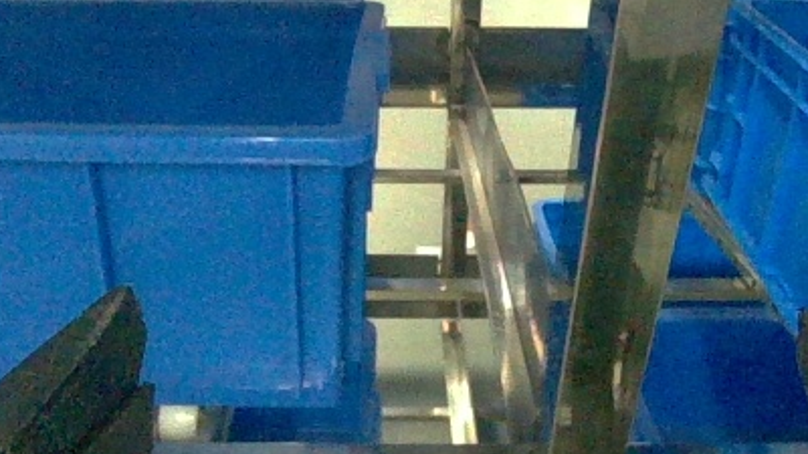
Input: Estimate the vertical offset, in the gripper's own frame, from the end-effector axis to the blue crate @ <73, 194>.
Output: Down: 0.17 metres.
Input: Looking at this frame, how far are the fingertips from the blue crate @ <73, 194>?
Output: 0.36 metres.
